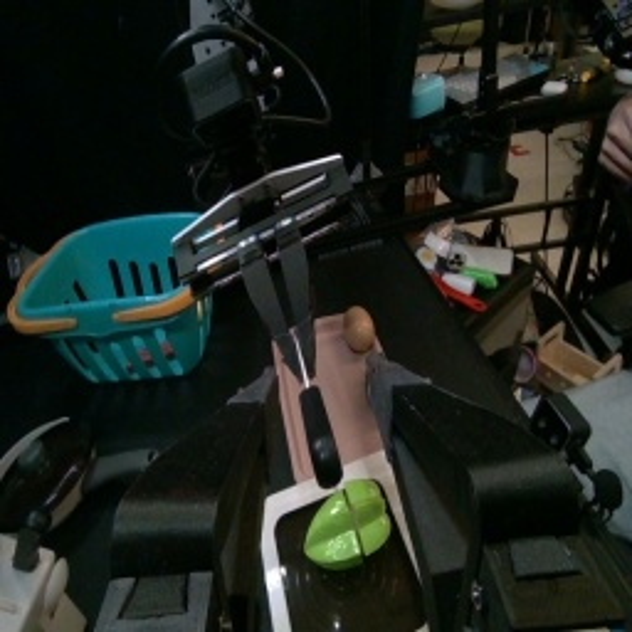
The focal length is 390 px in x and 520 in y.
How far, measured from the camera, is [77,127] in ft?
2.481

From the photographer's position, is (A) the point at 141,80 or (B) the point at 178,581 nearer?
(B) the point at 178,581

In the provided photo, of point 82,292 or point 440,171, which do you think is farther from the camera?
point 440,171

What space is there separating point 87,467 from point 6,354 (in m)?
0.354

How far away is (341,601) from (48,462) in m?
0.370

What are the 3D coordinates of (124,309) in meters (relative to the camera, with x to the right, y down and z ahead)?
(-0.244, -0.008, 0.489)

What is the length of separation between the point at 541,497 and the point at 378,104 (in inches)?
38.93

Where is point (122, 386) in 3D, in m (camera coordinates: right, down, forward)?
(-0.307, 0.080, 0.607)

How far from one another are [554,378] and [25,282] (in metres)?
1.744

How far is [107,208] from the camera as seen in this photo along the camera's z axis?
0.850 meters

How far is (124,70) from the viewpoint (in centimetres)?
71.8

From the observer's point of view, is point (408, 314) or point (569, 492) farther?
point (408, 314)

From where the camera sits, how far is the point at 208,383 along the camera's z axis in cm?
59.3

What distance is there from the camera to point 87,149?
78.1 cm

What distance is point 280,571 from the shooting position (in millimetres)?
378

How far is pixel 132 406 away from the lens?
57.8cm

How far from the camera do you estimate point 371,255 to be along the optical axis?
76.7 cm

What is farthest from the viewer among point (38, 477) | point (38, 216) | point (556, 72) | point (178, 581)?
point (556, 72)

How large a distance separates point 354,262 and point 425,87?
0.519 metres

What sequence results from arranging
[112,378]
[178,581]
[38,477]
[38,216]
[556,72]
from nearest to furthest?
[178,581], [38,477], [112,378], [38,216], [556,72]

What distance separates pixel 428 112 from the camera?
1.058 metres

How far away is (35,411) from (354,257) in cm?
57.1

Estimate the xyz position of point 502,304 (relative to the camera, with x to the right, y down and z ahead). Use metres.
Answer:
(0.488, -0.027, 1.016)
